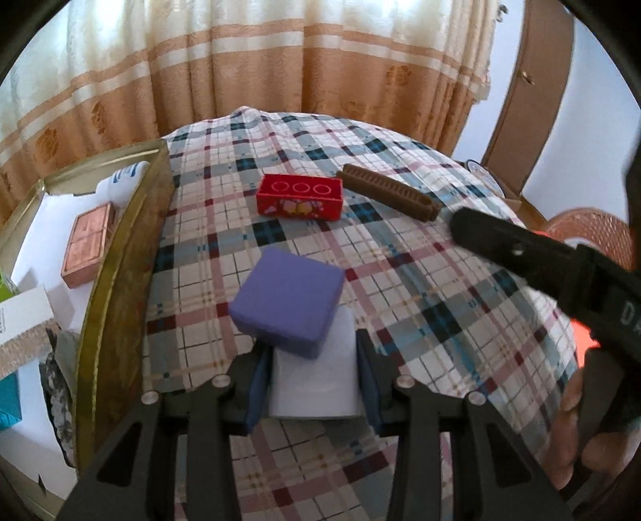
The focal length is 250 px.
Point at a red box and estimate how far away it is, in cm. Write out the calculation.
Location: (283, 194)
Edge pixels: (257, 193), (342, 199)
Apparent size = √((342 - 257)² + (199 - 193)²) = 85 px
True size ≈ 6.1 cm
Distance = focal length · true size / apparent size = 250 · 6.1 / 85 = 17.9 cm
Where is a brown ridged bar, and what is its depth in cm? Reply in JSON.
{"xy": [359, 180], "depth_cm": 20.4}
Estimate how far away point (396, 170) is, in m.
0.24
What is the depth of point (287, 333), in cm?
8.8
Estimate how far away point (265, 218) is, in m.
0.18
